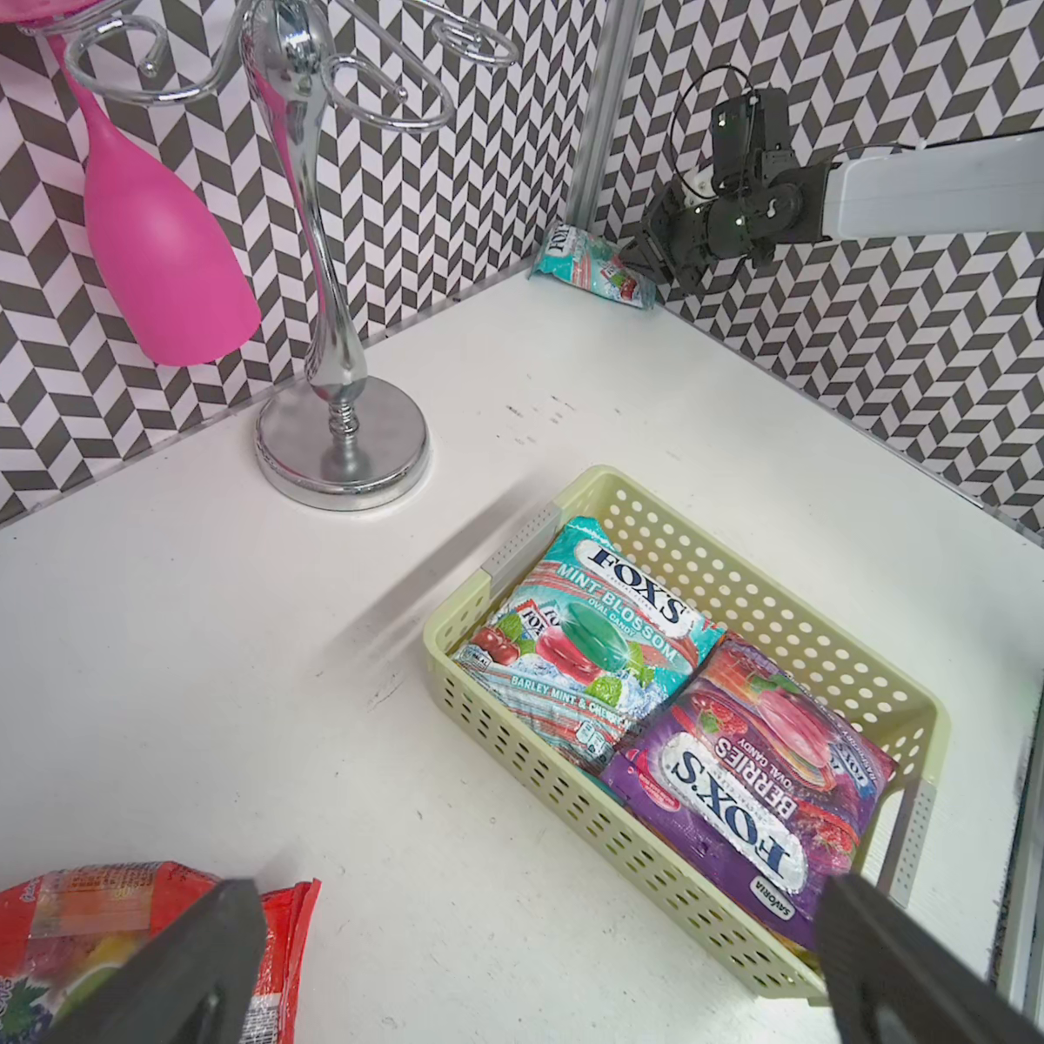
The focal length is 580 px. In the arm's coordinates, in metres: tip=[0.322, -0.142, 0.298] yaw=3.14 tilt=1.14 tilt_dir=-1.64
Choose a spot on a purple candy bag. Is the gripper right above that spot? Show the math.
Purple candy bag: pixel (748, 773)
Where the gripper would land: (431, 1001)
Error right in the picture ~ 0.174 m
Error up in the picture ~ 0.099 m
Picture right, in the arm's axes = (cos(yaw), sin(yaw)) = (cos(3.14), sin(3.14)) = (-1.000, 0.002)
Picture up, in the arm's axes = (-sin(yaw), cos(yaw)) = (-0.002, -1.000)
Move = error right * picture right + error up * picture up = 0.174 * (-1.000, 0.002) + 0.099 * (-0.002, -1.000) = (-0.174, -0.099) m
New position = tip + move = (0.322, -0.142) + (-0.174, -0.099) = (0.148, -0.241) m
Length of the move = sqrt((-0.174)**2 + (-0.099)**2) = 0.200 m
Lined up (within 0.02 m)? 0.200 >= 0.02, so no
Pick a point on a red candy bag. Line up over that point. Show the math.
Red candy bag: pixel (0, 966)
Where the gripper would land: (431, 1001)
Error right in the picture ~ -0.189 m
Error up in the picture ~ 0.008 m
Picture right, in the arm's axes = (cos(yaw), sin(yaw)) = (cos(3.14), sin(3.14)) = (-1.000, 0.002)
Picture up, in the arm's axes = (-sin(yaw), cos(yaw)) = (-0.002, -1.000)
Move = error right * picture right + error up * picture up = -0.189 * (-1.000, 0.002) + 0.008 * (-0.002, -1.000) = (0.189, -0.008) m
New position = tip + move = (0.322, -0.142) + (0.189, -0.008) = (0.511, -0.150) m
Length of the move = sqrt(0.189**2 + (-0.008)**2) = 0.189 m
Lined up already (within 0.02 m)? 0.189 >= 0.02, so no
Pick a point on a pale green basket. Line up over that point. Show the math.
Pale green basket: pixel (707, 574)
Where the gripper would land: (431, 1001)
Error right in the picture ~ 0.188 m
Error up in the picture ~ 0.244 m
Picture right, in the arm's axes = (cos(yaw), sin(yaw)) = (cos(3.14), sin(3.14)) = (-1.000, 0.002)
Picture up, in the arm's axes = (-sin(yaw), cos(yaw)) = (-0.002, -1.000)
Move = error right * picture right + error up * picture up = 0.188 * (-1.000, 0.002) + 0.244 * (-0.002, -1.000) = (-0.188, -0.244) m
New position = tip + move = (0.322, -0.142) + (-0.188, -0.244) = (0.134, -0.386) m
Length of the move = sqrt((-0.188)**2 + (-0.244)**2) = 0.308 m
Lined up already (within 0.02 m)? 0.308 >= 0.02, so no
